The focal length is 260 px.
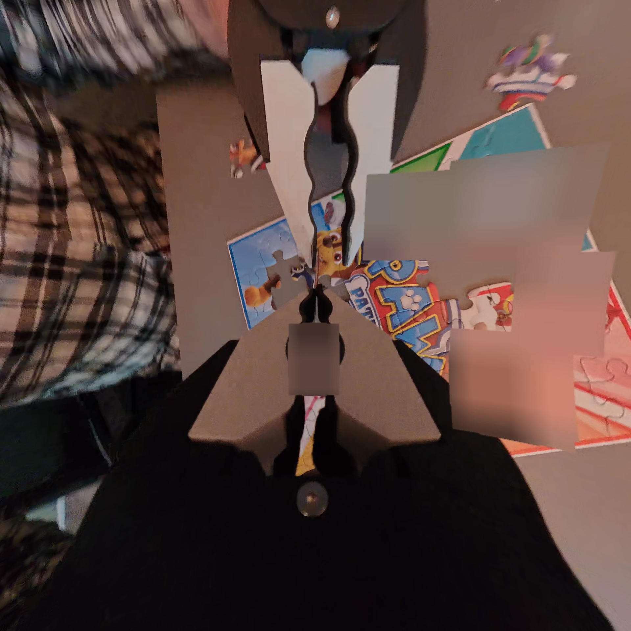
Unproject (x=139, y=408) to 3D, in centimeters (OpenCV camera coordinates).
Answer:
(-35.9, 19.0, 53.9)

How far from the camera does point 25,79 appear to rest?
29.3 centimetres

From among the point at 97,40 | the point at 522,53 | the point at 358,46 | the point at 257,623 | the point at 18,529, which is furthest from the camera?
the point at 97,40

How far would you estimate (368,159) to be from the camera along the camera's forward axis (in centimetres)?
14.5

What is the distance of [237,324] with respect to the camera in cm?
25.4

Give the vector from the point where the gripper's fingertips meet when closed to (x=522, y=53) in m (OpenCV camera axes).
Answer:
(0.149, -0.174, 0.039)

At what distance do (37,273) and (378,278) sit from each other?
1.019ft

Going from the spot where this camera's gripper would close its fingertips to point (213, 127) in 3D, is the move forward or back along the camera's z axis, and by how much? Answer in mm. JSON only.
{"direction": "forward", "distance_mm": 122}

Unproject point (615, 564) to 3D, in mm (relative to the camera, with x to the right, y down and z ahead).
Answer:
(182, 151, 161)

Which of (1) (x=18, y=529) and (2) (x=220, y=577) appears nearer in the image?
(2) (x=220, y=577)

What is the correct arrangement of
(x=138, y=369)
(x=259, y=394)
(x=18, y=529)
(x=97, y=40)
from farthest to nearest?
(x=138, y=369) > (x=97, y=40) > (x=18, y=529) > (x=259, y=394)

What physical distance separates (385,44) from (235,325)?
0.717ft

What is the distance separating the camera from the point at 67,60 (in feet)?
0.978

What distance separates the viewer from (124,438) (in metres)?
0.428

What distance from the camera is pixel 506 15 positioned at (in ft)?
0.641

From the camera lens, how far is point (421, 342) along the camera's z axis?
20.3 cm

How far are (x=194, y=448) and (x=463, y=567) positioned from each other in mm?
56

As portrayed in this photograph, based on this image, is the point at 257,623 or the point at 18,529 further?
the point at 18,529

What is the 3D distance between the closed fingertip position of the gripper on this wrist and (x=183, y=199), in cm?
22.1

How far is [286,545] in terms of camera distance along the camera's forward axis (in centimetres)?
4.4

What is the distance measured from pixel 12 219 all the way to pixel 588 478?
0.489m

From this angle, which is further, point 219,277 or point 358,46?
point 219,277

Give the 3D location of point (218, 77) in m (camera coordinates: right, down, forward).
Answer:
(-0.099, -0.244, 0.271)

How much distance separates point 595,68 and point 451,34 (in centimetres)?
10.2

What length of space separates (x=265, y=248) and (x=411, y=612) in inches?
9.60

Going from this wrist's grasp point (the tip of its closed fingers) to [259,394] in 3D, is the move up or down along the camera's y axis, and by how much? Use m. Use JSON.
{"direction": "down", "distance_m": 0.037}

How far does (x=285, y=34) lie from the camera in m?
0.123
